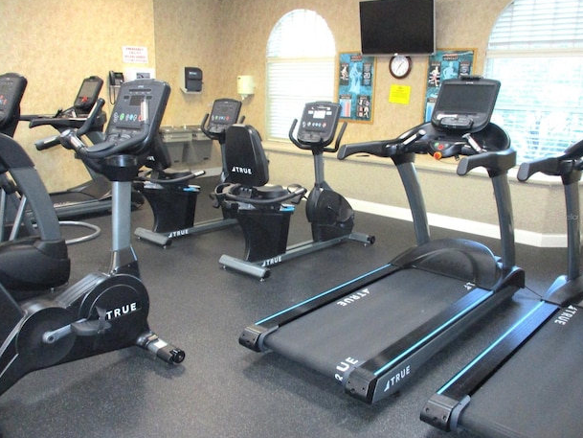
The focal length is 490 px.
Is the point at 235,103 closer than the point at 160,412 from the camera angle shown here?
No

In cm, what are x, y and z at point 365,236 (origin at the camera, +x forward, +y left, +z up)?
(492, -74, -17)

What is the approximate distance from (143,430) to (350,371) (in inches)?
39.0

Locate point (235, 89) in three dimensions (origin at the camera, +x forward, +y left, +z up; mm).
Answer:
(7818, 884, 2059)

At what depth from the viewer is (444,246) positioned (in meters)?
3.71

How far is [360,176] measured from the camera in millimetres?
6185

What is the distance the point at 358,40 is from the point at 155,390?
5.04 metres

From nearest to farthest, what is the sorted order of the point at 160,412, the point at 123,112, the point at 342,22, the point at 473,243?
the point at 160,412 → the point at 123,112 → the point at 473,243 → the point at 342,22

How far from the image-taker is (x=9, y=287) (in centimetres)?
248

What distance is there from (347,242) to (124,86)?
2727 mm

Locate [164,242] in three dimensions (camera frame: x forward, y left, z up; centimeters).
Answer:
(460, 119, -22)

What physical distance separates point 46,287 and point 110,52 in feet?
15.6

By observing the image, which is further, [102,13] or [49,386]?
[102,13]

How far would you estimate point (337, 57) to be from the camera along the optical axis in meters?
6.41

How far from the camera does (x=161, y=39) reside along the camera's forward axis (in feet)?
23.3

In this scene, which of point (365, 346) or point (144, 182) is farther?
point (144, 182)

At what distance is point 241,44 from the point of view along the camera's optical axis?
24.8 feet

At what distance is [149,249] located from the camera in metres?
4.58

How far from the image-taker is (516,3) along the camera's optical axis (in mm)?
5020

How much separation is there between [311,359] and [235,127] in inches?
83.3

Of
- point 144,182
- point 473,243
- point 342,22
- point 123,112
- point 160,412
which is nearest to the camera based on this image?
point 160,412

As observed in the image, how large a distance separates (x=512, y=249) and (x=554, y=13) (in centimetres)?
278

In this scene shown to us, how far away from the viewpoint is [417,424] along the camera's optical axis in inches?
90.3
